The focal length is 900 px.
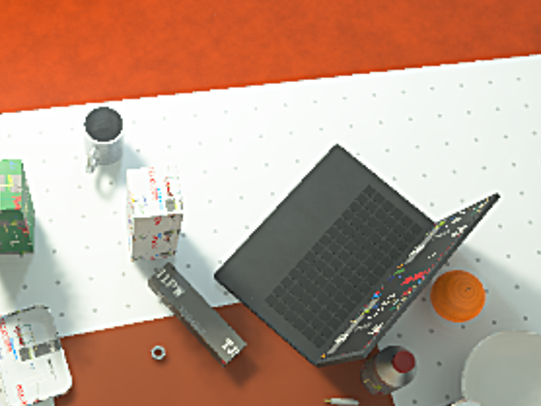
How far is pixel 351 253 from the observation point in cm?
144.6

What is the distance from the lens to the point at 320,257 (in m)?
1.436

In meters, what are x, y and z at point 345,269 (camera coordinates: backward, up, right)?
(-1.435, -0.104, 0.115)

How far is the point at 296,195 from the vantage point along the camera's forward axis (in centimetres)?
146.6

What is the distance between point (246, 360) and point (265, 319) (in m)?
0.069

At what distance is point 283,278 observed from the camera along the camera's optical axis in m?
1.414

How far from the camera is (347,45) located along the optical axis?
2.471 metres

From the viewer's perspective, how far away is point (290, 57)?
2.432 metres

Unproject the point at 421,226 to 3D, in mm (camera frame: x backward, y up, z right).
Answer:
(-1481, -38, 238)

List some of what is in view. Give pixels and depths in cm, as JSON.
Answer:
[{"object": "box", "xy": [195, 313], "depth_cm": 134.4}, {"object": "mug", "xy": [104, 129], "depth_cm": 146.1}]

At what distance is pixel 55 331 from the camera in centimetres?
133.6

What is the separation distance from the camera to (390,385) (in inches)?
51.38

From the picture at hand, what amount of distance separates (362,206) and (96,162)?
17.00 inches
